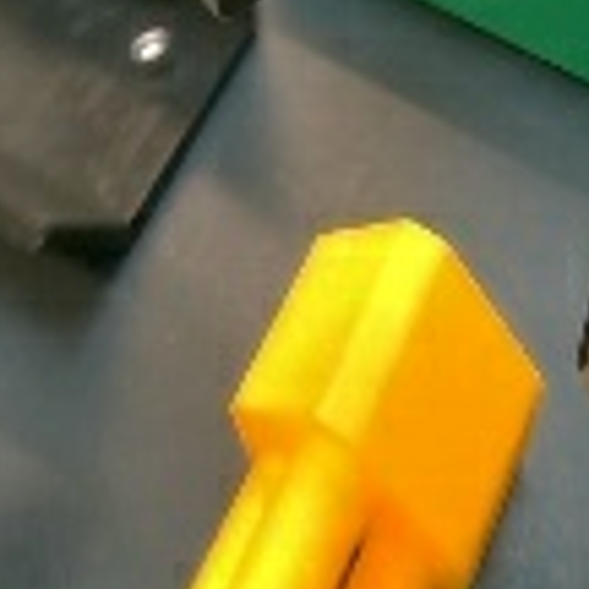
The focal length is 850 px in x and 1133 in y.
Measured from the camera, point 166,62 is 28.4 centimeters away.
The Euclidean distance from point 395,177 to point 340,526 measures 11.7 centimeters.
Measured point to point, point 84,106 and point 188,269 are 5.7 centimeters apart.
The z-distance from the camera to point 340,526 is 17.3 centimeters.
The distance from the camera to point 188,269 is 25.9 centimeters.
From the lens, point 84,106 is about 27.9 centimeters away.
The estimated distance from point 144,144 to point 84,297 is 4.1 centimeters.
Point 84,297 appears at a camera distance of 25.8 centimeters.
